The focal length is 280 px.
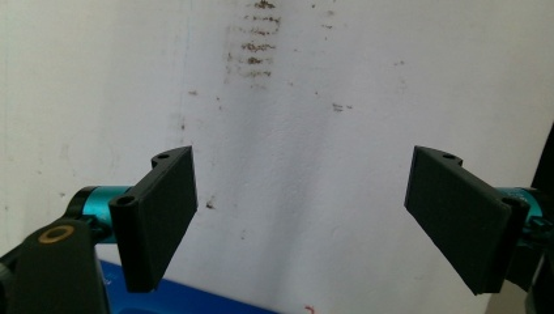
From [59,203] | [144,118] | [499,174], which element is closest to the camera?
[499,174]

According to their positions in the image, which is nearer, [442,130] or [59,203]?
[442,130]

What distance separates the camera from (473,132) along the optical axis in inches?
8.81

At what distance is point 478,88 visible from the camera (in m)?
0.219

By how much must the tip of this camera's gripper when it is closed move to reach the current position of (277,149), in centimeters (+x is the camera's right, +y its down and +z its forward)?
(-0.9, -1.4, 13.4)

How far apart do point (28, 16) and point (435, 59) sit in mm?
365

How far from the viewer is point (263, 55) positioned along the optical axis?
0.784ft

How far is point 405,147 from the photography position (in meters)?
0.233

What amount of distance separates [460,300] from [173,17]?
0.349m

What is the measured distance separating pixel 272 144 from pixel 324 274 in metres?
0.126

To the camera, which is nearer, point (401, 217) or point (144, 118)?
point (401, 217)

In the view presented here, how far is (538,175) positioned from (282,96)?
0.212 meters

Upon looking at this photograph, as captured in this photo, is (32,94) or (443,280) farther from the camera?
(32,94)

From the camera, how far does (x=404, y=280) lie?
247 mm

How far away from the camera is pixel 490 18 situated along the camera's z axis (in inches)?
8.34

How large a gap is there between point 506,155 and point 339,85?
14.3cm

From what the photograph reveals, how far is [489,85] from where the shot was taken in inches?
8.57

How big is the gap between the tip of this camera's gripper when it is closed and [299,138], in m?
0.132

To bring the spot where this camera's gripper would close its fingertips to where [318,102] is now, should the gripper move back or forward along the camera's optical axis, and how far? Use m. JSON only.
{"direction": "forward", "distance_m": 0.124}

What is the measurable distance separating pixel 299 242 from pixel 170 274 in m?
0.132

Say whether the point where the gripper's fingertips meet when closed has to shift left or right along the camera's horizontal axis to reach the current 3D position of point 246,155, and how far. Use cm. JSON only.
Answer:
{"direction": "left", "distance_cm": 3.7}

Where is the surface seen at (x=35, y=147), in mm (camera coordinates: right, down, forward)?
(-242, -10, 281)

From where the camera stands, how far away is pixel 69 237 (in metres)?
0.063

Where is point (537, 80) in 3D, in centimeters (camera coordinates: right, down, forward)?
(19.7, -5.8, 21.3)

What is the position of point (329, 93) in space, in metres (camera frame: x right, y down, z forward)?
(0.044, -0.053, 0.235)

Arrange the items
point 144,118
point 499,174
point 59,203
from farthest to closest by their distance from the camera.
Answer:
point 59,203, point 144,118, point 499,174

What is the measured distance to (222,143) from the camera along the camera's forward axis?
9.97 inches
